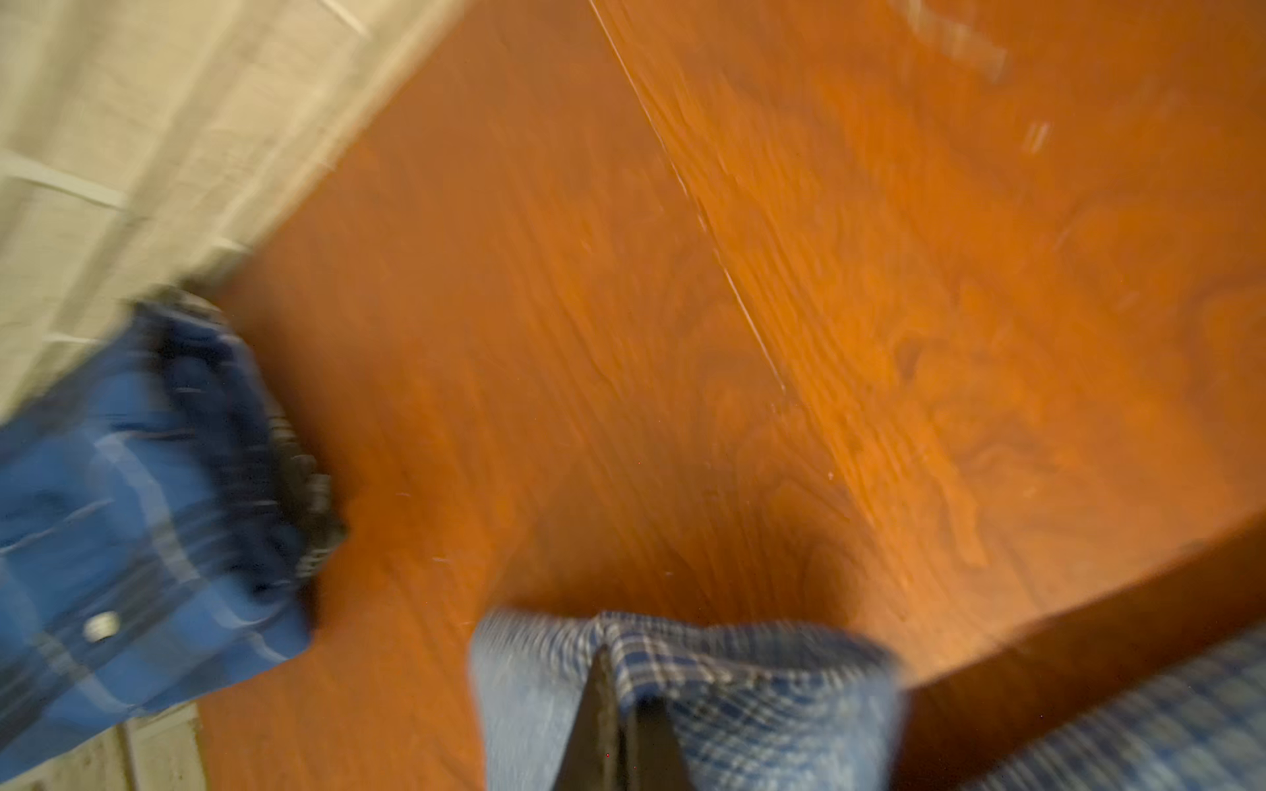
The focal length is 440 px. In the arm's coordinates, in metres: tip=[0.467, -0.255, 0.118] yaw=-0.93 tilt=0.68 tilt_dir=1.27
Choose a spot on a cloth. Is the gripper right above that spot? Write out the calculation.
Cloth: at (151, 545)
Where the gripper would land: (726, 548)
Offset right in the image ~ -0.274 m
Offset up in the image ~ -0.004 m
Image right, in the arm's axes = (cos(yaw), sin(yaw)) = (cos(-0.93), sin(-0.93)) = (0.598, -0.802)
Image up, in the arm's axes = (-sin(yaw), cos(yaw)) = (0.802, 0.598)
Move = offset right * image right + offset up * image up = -0.274 * (0.598, -0.802) + (-0.004) * (0.802, 0.598) = (-0.167, 0.217) m
Target = tip + move = (0.467, -0.255) + (-0.167, 0.217) = (0.300, -0.038) m
Length of the move = sqrt((-0.167)**2 + 0.217**2) = 0.274 m
Lined up (within 0.02 m)? 0.274 >= 0.02, so no
